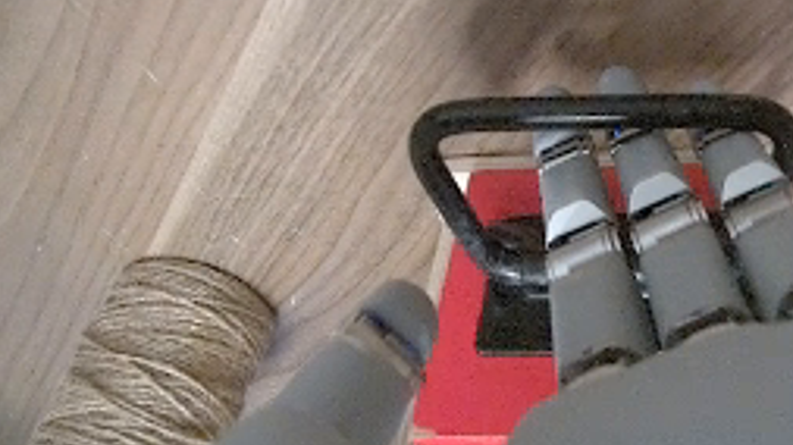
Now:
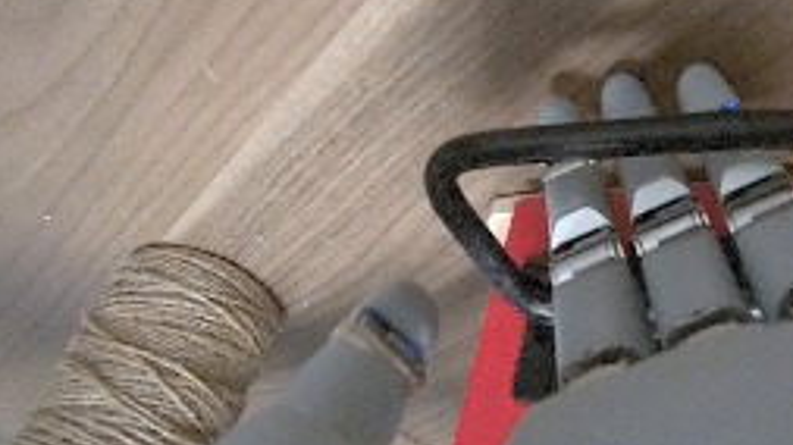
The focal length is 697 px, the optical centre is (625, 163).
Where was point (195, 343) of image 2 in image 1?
[186, 345]
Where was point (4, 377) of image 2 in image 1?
[35, 418]
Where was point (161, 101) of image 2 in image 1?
[115, 112]
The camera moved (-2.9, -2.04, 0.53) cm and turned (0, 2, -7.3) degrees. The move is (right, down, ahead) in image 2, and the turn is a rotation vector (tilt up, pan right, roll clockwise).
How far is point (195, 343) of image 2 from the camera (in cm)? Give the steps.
In image 1: (186, 345)
Lens distortion: small, but non-square pixels can throw off triangulation
Estimated depth ≈ 27.8 cm
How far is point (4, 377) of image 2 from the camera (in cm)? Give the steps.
In image 1: (35, 418)
Lens distortion: small, but non-square pixels can throw off triangulation
Estimated depth ≈ 43.1 cm
